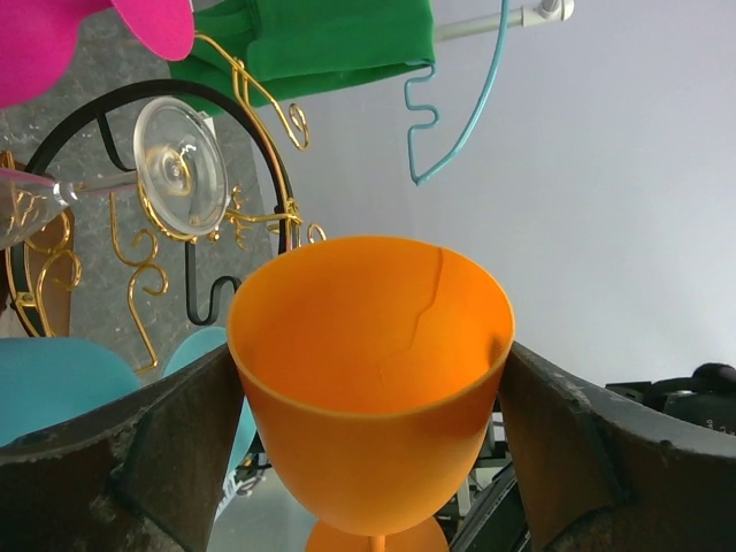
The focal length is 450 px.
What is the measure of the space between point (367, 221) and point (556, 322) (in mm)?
407

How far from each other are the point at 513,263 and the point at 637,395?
0.51 m

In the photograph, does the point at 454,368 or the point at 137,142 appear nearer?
the point at 454,368

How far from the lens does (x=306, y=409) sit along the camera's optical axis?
0.10 m

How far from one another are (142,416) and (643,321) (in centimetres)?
89.1

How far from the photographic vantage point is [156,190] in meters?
0.22

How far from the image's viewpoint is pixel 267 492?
78.9cm

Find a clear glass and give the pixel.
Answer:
(178, 167)

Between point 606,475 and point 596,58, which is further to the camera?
point 596,58

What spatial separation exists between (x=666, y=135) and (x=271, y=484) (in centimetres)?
90.3

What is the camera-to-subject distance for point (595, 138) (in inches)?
29.40

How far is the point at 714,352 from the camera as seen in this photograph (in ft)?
2.58

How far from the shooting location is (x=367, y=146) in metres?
0.85

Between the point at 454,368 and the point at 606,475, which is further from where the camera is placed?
the point at 454,368

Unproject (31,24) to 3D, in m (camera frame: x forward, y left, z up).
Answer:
(0.252, 0.195, 0.142)

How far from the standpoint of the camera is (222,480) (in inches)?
4.48

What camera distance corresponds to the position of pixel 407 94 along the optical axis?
2.680 ft

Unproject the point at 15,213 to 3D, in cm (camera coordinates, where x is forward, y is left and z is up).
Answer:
(25.8, 20.9, 3.6)
